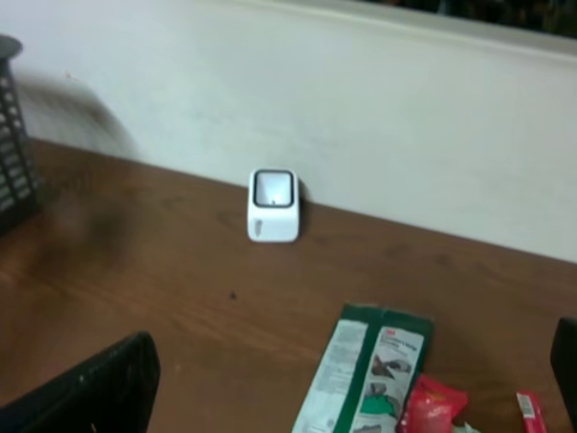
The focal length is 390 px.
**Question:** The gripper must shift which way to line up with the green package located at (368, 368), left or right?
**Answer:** right

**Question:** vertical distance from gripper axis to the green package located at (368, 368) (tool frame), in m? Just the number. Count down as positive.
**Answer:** +0.316

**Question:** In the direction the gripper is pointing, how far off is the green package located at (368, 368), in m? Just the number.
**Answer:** 0.302

